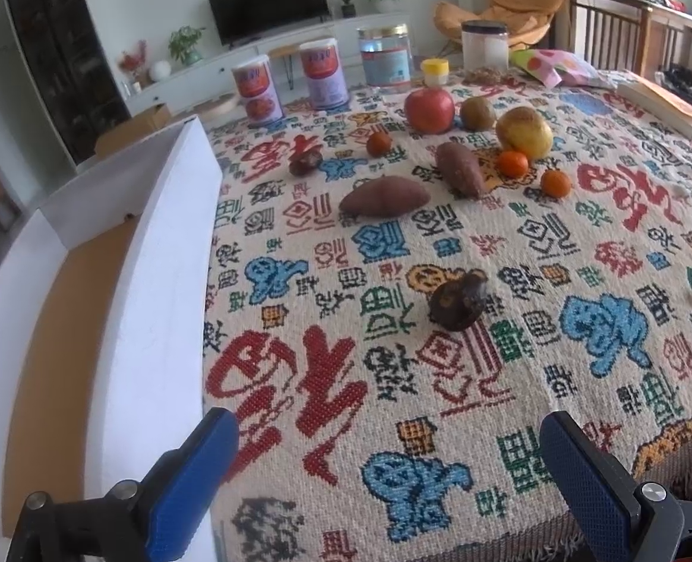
[request] i need the depth for the spot at 352,356
[reply] 251mm
[request] Tell me the distance between the camera and the spot at 299,516.
[reply] 183mm
[request] does the camera sit more than 510mm from the spot at 330,367
Return a boolean.
[reply] false
